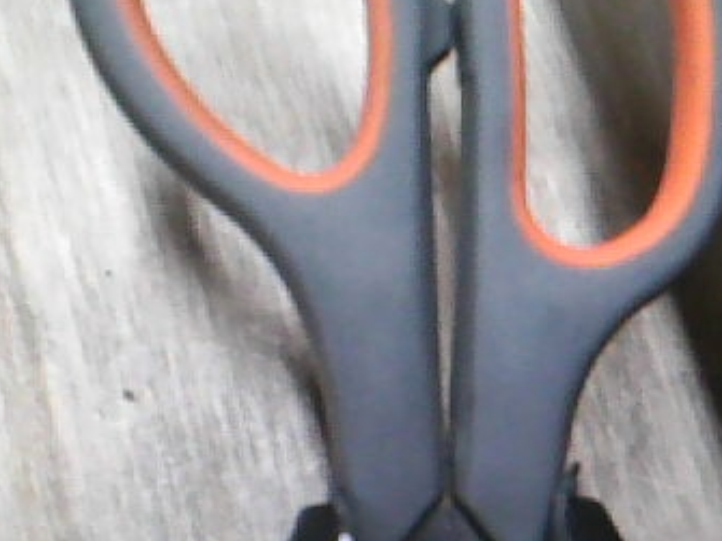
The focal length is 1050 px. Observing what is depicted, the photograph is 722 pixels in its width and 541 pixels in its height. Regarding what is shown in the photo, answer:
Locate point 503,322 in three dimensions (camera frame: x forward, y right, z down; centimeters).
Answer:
(11.5, 1.6, 0.6)

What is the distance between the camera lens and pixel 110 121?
0.163 metres

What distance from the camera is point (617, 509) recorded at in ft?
0.529

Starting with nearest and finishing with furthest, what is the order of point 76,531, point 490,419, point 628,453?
point 490,419 → point 76,531 → point 628,453

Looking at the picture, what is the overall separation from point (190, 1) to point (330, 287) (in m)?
0.080

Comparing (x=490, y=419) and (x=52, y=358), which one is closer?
(x=490, y=419)

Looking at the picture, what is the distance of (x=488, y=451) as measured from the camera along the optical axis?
0.113 metres

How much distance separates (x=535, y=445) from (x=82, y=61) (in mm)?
95

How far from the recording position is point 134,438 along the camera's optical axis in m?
0.148

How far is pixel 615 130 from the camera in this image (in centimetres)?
17.6

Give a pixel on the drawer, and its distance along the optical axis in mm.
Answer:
[61,384], 149 mm

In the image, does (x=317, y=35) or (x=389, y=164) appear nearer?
(x=389, y=164)

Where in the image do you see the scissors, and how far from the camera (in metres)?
(427, 298), 0.114 metres

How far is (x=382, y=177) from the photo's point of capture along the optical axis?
4.50 inches

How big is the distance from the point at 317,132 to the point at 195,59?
23mm

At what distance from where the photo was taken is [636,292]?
0.117m

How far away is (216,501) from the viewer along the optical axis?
0.485 ft

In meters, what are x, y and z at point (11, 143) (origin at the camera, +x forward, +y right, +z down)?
(0.159, -0.051, -0.018)

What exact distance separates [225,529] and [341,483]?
0.039 meters
